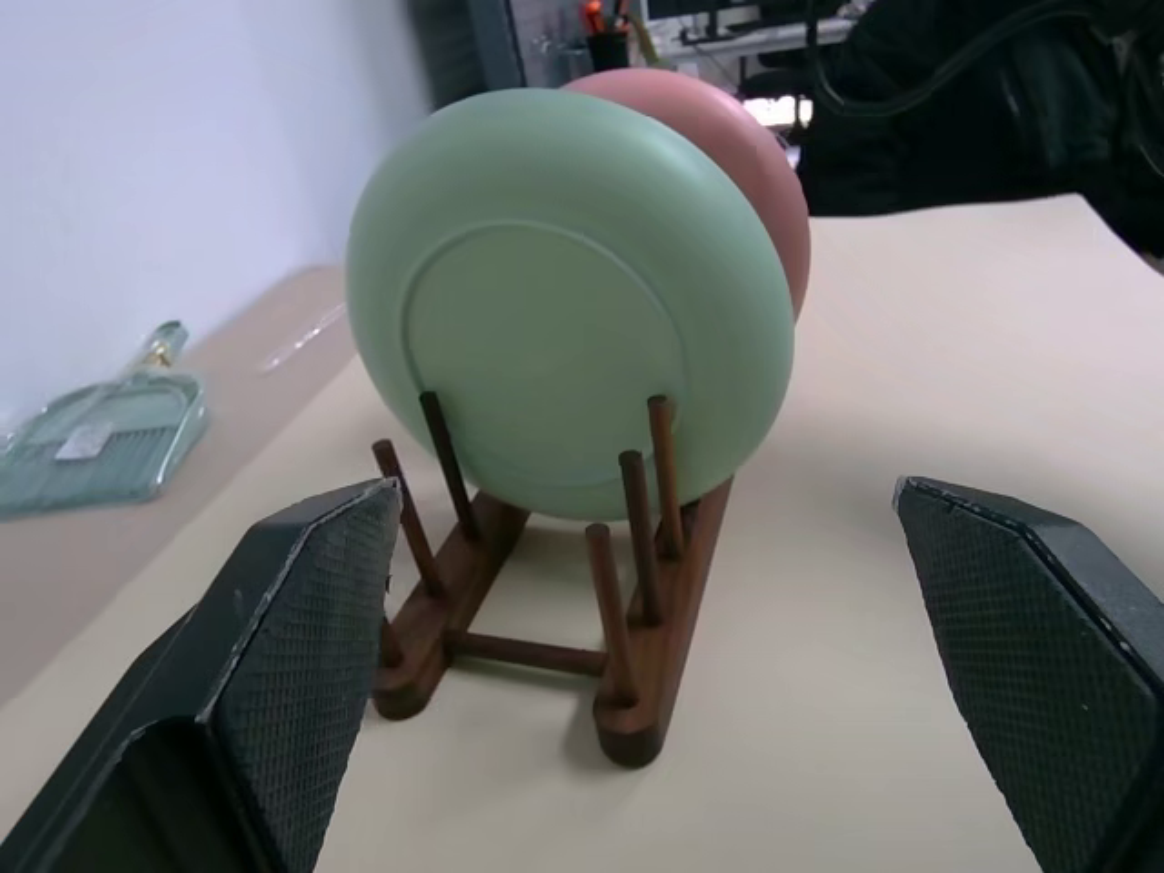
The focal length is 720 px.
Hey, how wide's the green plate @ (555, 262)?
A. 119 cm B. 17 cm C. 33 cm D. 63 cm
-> B
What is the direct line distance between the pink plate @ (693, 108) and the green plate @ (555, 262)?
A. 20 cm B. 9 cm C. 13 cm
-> C
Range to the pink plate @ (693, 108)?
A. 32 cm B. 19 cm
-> A
